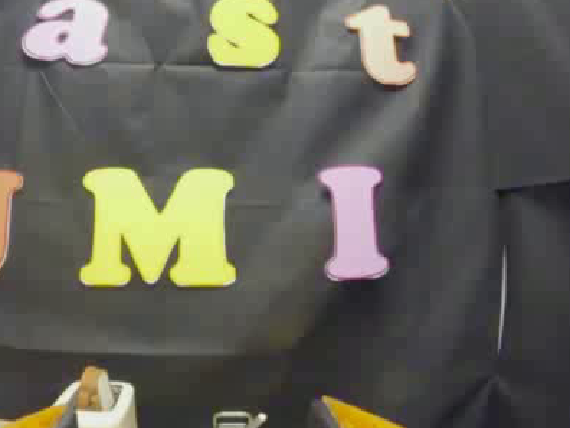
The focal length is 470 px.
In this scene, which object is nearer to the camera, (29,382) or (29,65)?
(29,382)

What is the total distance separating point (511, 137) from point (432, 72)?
30.0 cm

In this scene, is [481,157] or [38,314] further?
[481,157]

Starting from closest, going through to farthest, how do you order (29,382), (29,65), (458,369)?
(29,382) → (29,65) → (458,369)

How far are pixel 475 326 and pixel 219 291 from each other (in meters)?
0.693

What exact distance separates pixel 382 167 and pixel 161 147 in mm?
539

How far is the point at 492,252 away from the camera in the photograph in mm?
1200

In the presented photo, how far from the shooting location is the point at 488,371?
1163mm

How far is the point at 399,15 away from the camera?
4.199ft

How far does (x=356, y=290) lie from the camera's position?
1103mm

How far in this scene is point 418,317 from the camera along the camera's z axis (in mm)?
1131

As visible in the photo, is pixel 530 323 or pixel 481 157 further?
pixel 481 157

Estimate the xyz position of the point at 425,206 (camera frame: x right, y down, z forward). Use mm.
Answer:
(366, -23, 1189)

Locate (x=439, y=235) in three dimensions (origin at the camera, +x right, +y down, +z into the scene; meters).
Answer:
(0.404, 0.060, 1.179)

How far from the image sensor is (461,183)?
47.75 inches

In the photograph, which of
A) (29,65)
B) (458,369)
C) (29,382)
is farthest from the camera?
(458,369)

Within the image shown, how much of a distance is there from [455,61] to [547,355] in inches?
37.66

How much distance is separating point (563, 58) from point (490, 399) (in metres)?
1.048

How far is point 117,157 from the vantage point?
1030 mm

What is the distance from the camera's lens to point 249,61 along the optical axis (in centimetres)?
114.8

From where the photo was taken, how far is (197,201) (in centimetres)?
105.3

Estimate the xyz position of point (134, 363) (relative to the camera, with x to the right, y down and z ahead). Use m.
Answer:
(-0.318, 0.377, 0.944)

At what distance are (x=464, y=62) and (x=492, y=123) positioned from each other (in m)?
0.229
